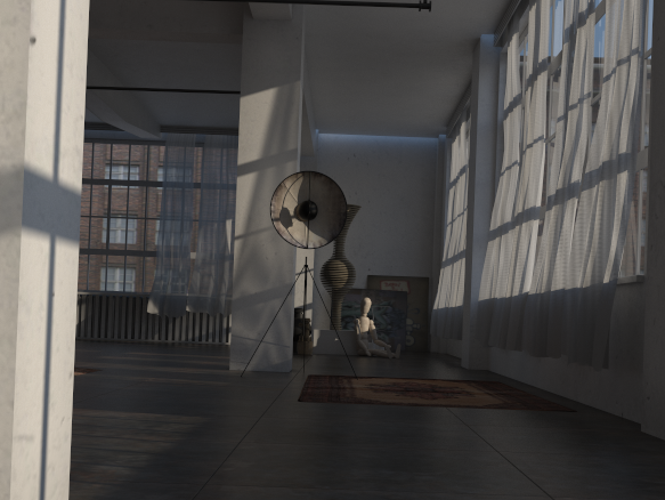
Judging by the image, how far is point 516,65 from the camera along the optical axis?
1072 cm

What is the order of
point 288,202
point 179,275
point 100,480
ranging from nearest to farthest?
1. point 100,480
2. point 288,202
3. point 179,275

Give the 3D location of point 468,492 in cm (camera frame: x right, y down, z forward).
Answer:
(44, 78, 320)

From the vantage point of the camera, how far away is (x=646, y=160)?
6309 mm

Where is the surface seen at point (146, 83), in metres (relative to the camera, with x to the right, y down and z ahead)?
(-2.80, -2.49, 15.43)

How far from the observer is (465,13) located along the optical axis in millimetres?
11297

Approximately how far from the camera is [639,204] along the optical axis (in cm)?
641

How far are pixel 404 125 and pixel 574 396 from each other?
10839 millimetres

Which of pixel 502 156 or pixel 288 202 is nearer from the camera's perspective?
pixel 288 202

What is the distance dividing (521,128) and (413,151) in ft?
26.5

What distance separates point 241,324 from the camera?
9932 mm

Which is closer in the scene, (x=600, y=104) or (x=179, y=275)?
(x=600, y=104)

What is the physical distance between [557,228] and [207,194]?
11.8m

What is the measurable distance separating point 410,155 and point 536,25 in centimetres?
944

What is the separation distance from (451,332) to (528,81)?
5.05 meters

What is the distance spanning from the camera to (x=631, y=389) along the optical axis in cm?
600

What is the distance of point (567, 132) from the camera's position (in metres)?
7.77

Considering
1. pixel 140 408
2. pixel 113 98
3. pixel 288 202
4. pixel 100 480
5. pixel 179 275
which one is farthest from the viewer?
pixel 179 275

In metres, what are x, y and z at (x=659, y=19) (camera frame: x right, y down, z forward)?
(1.74, -1.22, 5.41)

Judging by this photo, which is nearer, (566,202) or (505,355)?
(566,202)

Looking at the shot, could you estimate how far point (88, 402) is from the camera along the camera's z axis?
232 inches

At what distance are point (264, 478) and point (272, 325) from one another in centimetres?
661

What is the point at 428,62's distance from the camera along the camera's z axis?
1346 centimetres
